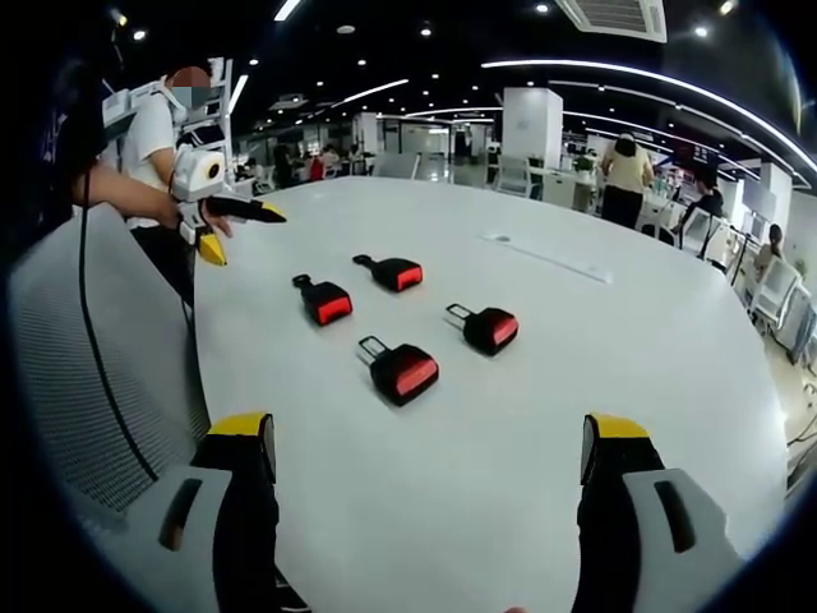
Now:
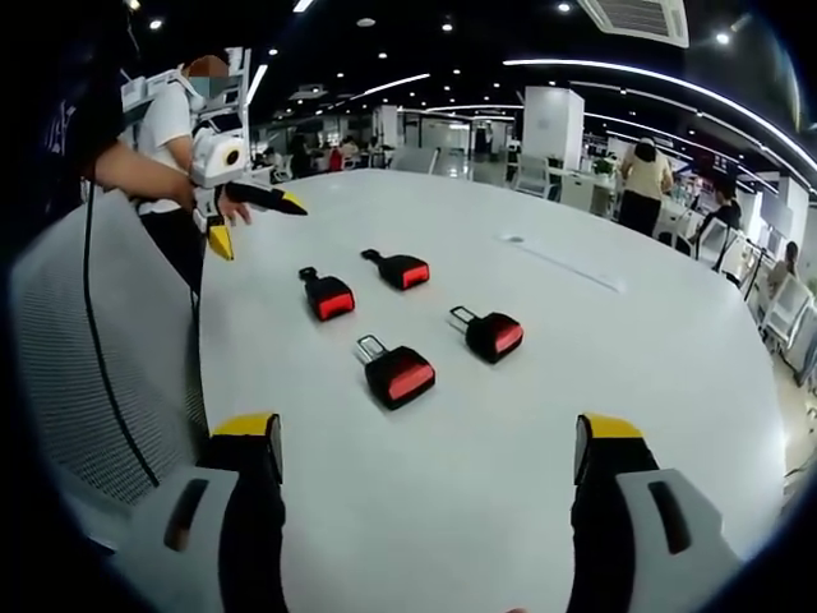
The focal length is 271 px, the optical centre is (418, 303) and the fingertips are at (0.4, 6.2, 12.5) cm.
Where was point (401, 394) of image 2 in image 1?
[408, 389]
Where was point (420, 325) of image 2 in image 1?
[417, 324]
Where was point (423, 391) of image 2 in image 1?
[427, 387]
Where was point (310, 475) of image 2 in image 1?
[311, 476]
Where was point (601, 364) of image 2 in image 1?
[595, 354]
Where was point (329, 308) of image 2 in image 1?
[328, 312]
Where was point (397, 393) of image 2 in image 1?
[404, 389]
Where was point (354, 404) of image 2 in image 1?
[358, 403]
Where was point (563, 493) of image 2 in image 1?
[568, 489]
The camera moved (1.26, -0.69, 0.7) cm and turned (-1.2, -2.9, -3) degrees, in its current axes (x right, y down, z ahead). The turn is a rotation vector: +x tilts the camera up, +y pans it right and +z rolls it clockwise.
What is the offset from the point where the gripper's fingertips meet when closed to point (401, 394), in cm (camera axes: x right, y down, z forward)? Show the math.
In image 1: (408, 389)
Lens distortion: small
With the camera's turn undone = (408, 389) rotated by (1.2, 2.9, 3) degrees = (417, 382)
Disparity in x = 417 − 401 = 16 px
Pixels from centre = 417 − 418 = -1 px
Depth = (focal length × move right − pixels from centre × move ahead) ÷ disparity = (271 × 1.26 − (-1) × 0.7) ÷ 16 = (341.46 − (-0.7)) ÷ 16 = 342.16 ÷ 16 = 21.4 cm
Right of the camera ≈ -1.4 cm
Down from the camera ≈ 7.4 cm
From the fingertips = (right, down, depth) − fingertips = (-1.4, 7.4, 21.4) − (0.4, 6.2, 12.5) = (-1.8, 1.2, 8.9) cm
Would the fingertips close on that exact spot? no
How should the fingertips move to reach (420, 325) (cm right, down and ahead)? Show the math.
In image 1: (417, 324)
Lens distortion: small
With the camera's turn undone = (417, 324) rotated by (1.2, 2.9, 3) degrees = (430, 319)
Disparity in x = 430 − 420 = 10 px
Pixels from centre = 430 − 418 = 12 px
Depth = (focal length × move right − pixels from centre × move ahead) ÷ disparity = (271 × 1.26 − 12 × 0.7) ÷ 10 = (341.46 − 8.4) ÷ 10 = 333.06 ÷ 10 = 33.3 cm
Right of the camera = (x − centre x) × depth ÷ focal length = (420 − 418) × 33.3 ÷ 271 = 0.2 cm
Down from the camera = (y − centre y) × depth ÷ focal length = (325 − 303) × 33.3 ÷ 271 = 2.7 cm
From the fingertips = (right, down, depth) − fingertips = (0.2, 2.7, 33.3) − (0.4, 6.2, 12.5) = (-0.2, -3.5, 20.8) cm
Would the fingertips close on that exact spot? no
